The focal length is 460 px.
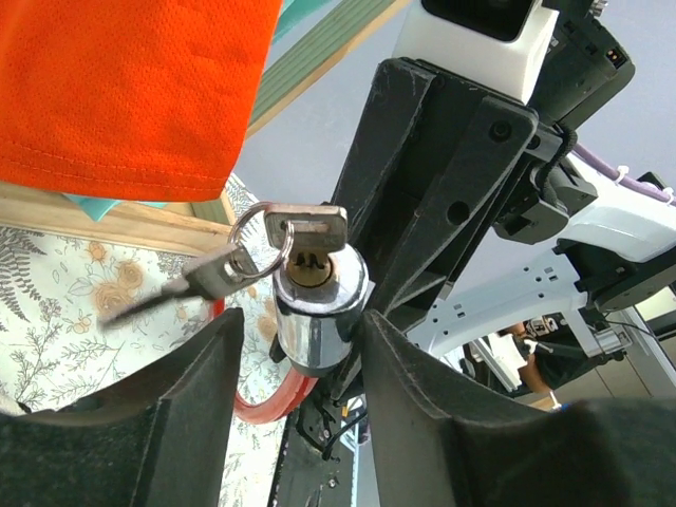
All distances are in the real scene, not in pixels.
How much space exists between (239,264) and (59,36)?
9.9 centimetres

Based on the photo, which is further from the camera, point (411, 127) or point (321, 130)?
point (321, 130)

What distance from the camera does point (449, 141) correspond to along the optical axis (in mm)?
187

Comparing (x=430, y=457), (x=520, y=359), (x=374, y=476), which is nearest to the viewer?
(x=430, y=457)

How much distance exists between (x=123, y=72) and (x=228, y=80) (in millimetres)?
33

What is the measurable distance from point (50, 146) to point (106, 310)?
28.8cm

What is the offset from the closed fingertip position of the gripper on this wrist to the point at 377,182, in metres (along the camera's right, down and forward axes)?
(0.027, -0.048, 0.030)

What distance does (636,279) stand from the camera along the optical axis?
463mm

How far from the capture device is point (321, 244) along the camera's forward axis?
115 millimetres

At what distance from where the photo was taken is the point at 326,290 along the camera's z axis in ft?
0.381

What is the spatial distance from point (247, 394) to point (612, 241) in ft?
1.272

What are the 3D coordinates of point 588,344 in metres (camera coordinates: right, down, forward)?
(0.497, 0.182, 0.929)

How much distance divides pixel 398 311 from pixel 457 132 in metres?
0.080

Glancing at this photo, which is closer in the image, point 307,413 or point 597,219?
point 597,219

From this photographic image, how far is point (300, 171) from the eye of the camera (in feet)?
2.613

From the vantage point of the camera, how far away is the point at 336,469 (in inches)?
21.55

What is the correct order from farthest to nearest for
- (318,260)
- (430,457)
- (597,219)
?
(597,219)
(318,260)
(430,457)

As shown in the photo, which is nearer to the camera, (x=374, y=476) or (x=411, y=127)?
(x=411, y=127)

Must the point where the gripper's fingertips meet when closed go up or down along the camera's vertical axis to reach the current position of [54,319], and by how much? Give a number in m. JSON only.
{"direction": "down", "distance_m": 0.033}

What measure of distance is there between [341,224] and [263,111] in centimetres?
44.5

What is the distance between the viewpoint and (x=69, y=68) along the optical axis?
138 mm

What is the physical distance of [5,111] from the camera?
14.2 cm

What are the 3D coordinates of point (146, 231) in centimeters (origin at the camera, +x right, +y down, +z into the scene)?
(-19.4, -2.2, 44.6)

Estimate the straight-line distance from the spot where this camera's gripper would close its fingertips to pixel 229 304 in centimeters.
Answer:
41.8

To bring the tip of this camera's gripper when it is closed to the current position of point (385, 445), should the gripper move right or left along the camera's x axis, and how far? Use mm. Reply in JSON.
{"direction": "right", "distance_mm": 22}

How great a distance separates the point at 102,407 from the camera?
0.068 metres

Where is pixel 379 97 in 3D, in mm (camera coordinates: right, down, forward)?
(16, -61, 179)
